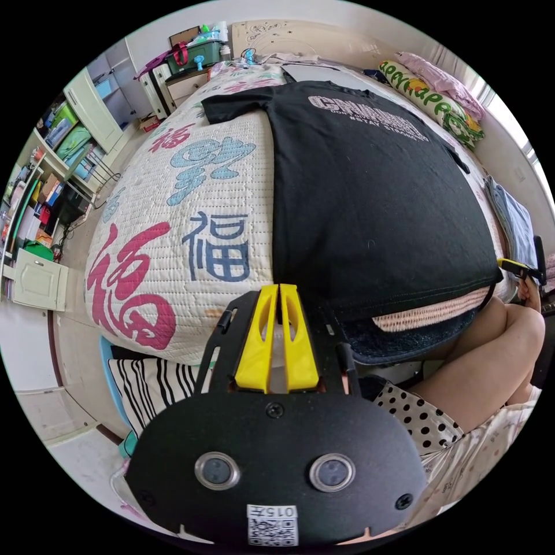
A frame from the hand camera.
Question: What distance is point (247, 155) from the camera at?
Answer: 22.2 centimeters

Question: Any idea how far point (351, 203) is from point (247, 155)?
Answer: 18.9 centimeters

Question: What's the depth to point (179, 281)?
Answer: 17.3 centimeters

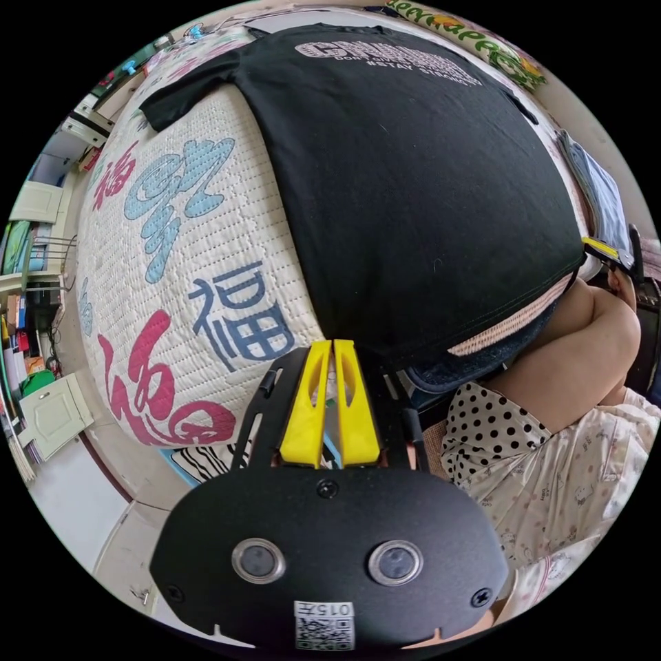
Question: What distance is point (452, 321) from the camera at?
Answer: 16.8 centimeters

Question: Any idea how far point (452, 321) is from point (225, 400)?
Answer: 24.2 centimeters

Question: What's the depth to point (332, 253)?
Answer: 15.1 centimeters

